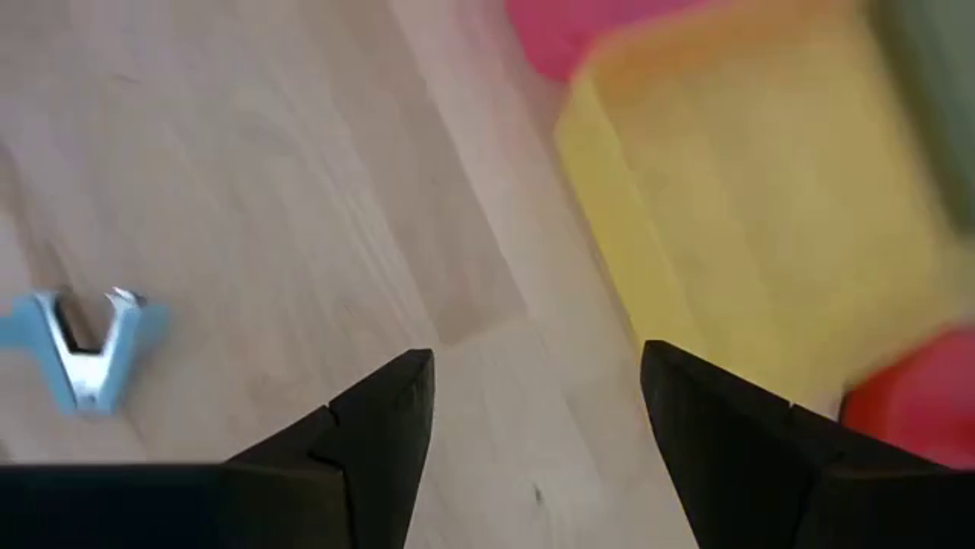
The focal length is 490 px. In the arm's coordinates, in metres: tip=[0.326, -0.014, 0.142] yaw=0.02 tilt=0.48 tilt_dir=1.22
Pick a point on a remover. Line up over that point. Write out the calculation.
Remover: at (90, 374)
Spot straight below the gripper: (456, 337)
Gap right in the image ≈ -0.156 m
Gap up in the image ≈ -0.016 m
Image right, in the arm's axes = (cos(yaw), sin(yaw)) = (cos(0.02), sin(0.02)) = (1.000, 0.020)
Image up, in the arm's axes = (-sin(yaw), cos(yaw)) = (-0.020, 1.000)
Move = gap right × image right + gap up × image up = -0.156 × (1.000, 0.020) + (-0.016) × (-0.020, 1.000) = (-0.156, -0.019) m
Target = tip + move = (0.326, -0.014) + (-0.156, -0.019) = (0.170, -0.033) m
Distance to move = √((-0.156)² + (-0.019)²) = 0.157 m
Lined up before the move (within 0.02 m)? 0.157 ≥ 0.02, so no
